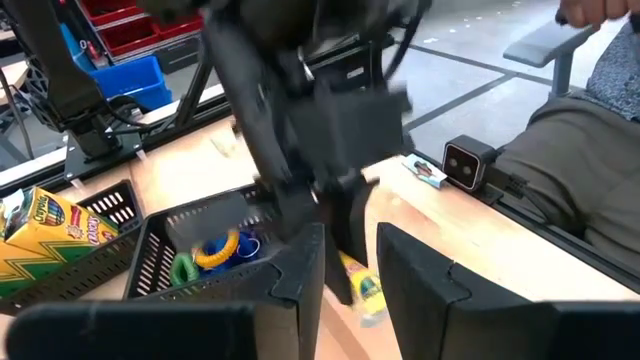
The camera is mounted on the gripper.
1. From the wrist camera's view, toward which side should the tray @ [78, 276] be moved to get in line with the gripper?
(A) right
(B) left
(A) right
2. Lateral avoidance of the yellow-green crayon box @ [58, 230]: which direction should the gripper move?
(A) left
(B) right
(B) right
